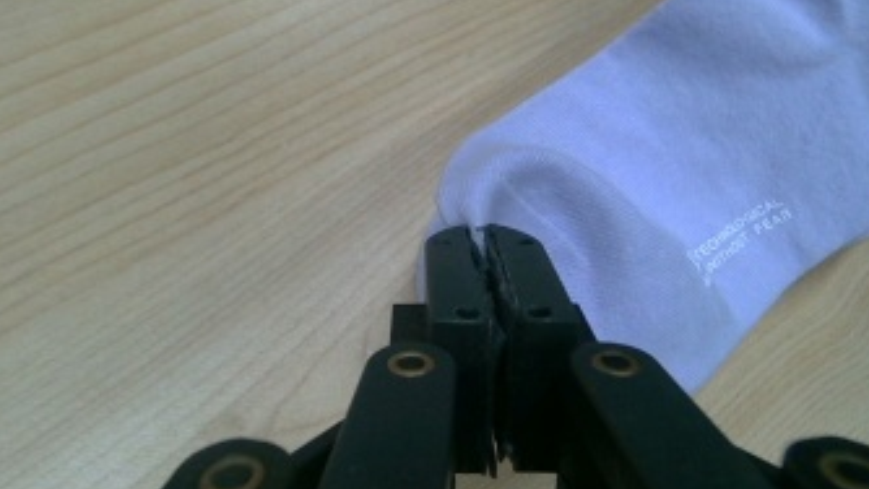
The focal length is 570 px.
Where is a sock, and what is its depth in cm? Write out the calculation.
Pixel: (737, 144)
Endpoints: (642, 21), (834, 250)
Apparent size = √((834 - 642)² + (250 - 21)²) = 299 px
True size ≈ 8.9 cm
Depth = focal length · true size / apparent size = 570 · 8.9 / 299 = 17.0 cm
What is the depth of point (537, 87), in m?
0.19
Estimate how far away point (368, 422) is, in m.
0.06
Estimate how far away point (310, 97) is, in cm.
17.5
